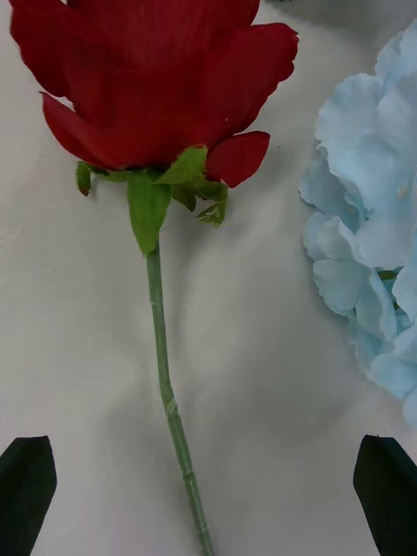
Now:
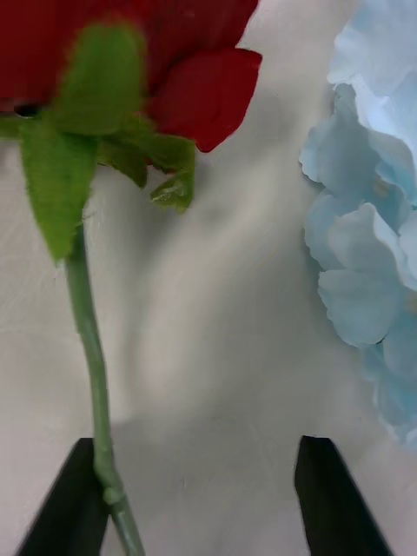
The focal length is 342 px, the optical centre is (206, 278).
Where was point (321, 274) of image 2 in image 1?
[313, 264]
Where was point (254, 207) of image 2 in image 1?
[266, 222]
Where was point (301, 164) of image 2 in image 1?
[299, 192]
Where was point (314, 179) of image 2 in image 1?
[309, 202]
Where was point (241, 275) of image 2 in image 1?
[258, 270]
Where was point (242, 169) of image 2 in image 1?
[258, 196]
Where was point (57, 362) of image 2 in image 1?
[133, 326]
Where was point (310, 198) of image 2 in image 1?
[306, 216]
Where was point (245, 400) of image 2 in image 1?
[261, 359]
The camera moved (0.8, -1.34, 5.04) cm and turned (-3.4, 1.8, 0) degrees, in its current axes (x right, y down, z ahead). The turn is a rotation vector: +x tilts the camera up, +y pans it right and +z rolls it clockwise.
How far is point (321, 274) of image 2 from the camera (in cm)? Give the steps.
Same point in image 1: (313, 264)
Lens distortion: small
Without the rotation = (313, 264) rotated by (3.4, -1.8, 0) degrees = (302, 244)
Disparity in y = 244 − 274 = -30 px
Pixels from centre = 244 − 278 = -34 px
Depth = (focal length × move down − pixels from centre × move ahead) / disparity = (342 × (-1.34) − (-34) × 5.04) / (-30) = (-458.28 − (-171.36)) / (-30) = -286.92 / (-30) = 9.6 cm
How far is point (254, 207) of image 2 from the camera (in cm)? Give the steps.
Same point in image 1: (266, 222)
Lens distortion: small
Without the rotation = (266, 222) rotated by (3.4, -1.8, 0) degrees = (256, 201)
Disparity in y = 201 − 207 = -6 px, too small to triangulate
Depth ≈ 12.0 cm
